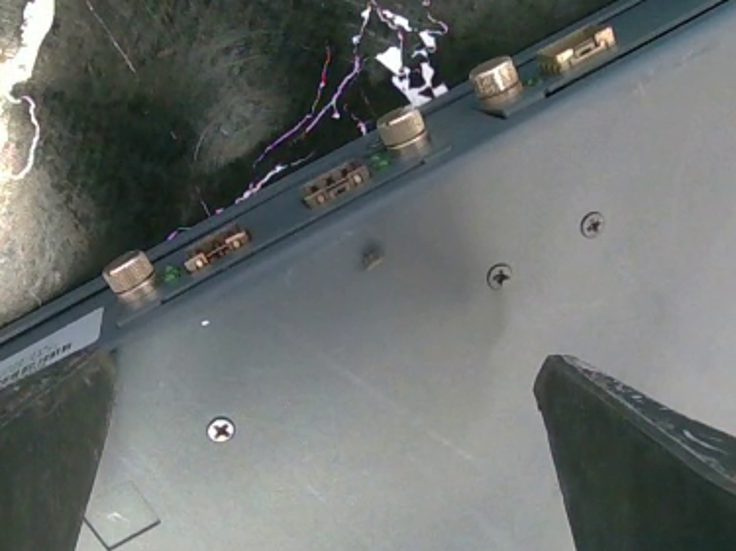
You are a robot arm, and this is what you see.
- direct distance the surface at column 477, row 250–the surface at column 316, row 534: 75 millimetres
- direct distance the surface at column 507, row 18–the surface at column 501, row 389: 94 millimetres
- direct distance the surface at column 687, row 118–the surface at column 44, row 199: 148 millimetres
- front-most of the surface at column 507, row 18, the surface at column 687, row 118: the surface at column 687, row 118
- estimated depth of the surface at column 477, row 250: 164 millimetres
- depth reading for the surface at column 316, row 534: 176 millimetres
